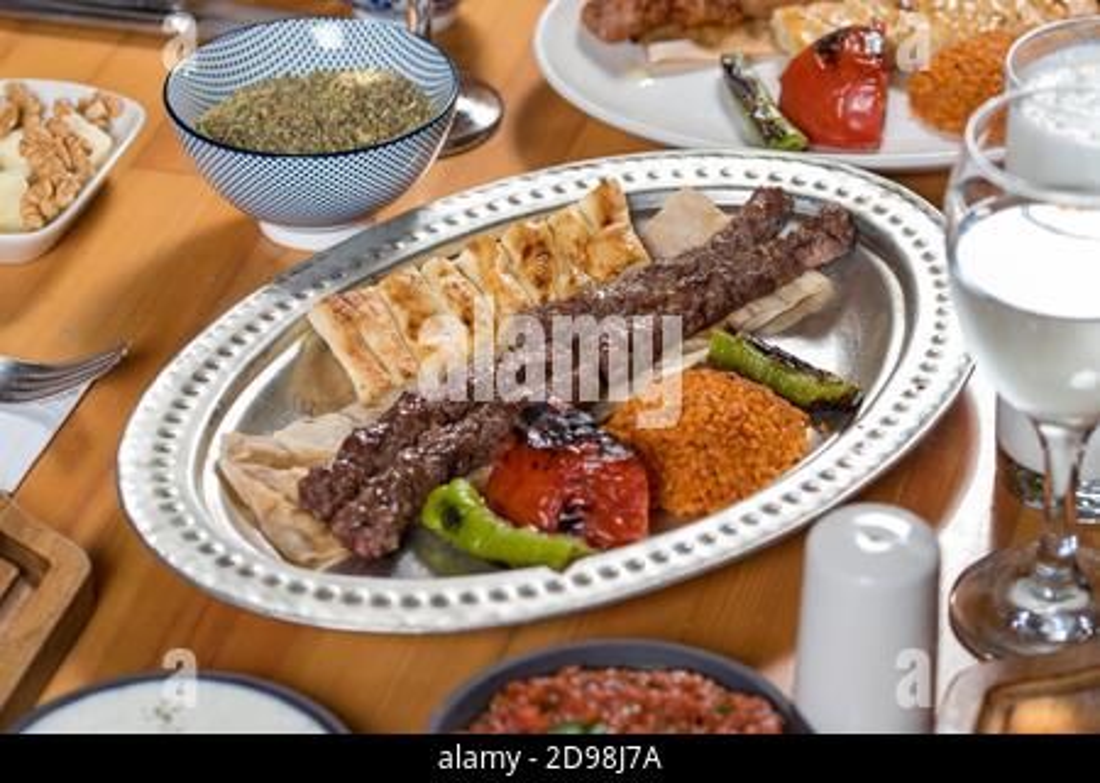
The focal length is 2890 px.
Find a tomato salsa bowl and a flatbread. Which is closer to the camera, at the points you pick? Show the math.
Tomato salsa bowl: pixel (634, 683), depth ≈ 100.1 cm
Flatbread: pixel (475, 292), depth ≈ 121.5 cm
Comparison: 100.1 < 121.5
Answer: tomato salsa bowl
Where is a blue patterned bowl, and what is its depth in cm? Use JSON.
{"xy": [311, 172], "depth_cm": 124.7}
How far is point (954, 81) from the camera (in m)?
1.34
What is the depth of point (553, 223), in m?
1.25
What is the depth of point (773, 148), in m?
1.33
